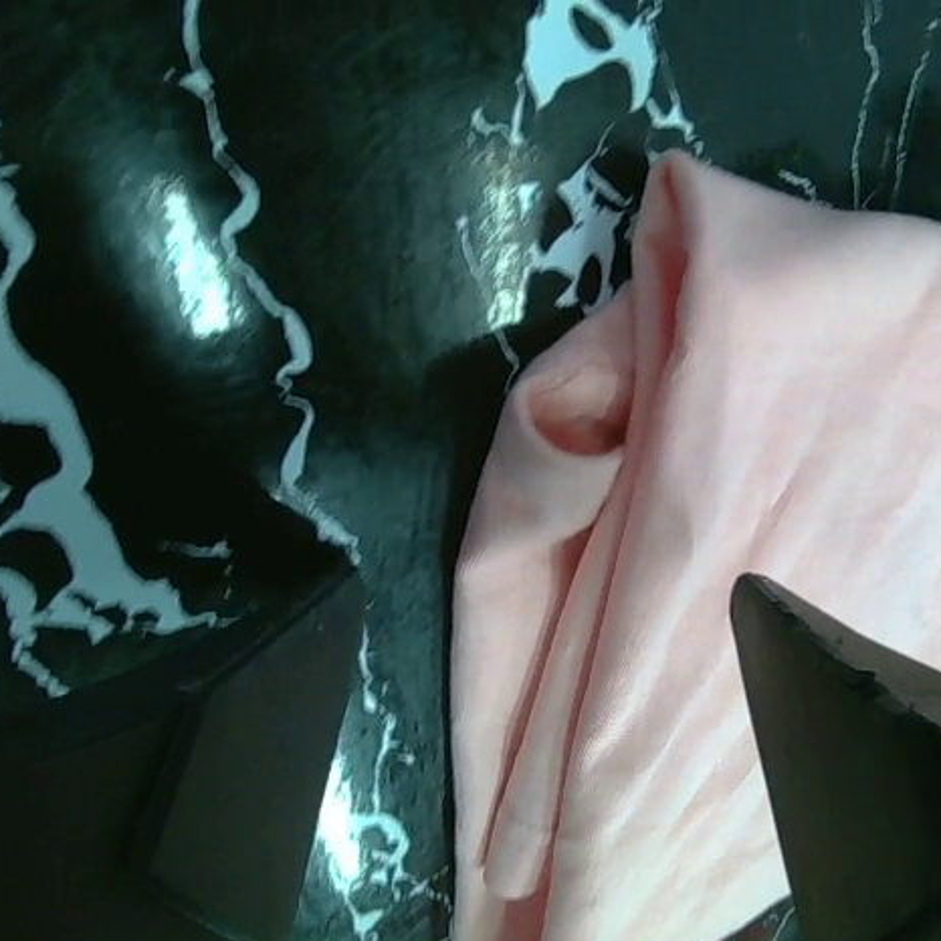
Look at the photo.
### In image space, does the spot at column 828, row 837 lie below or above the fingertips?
below

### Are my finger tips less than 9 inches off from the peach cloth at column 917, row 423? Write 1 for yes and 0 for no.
1

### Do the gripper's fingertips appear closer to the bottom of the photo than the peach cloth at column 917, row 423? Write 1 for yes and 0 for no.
1

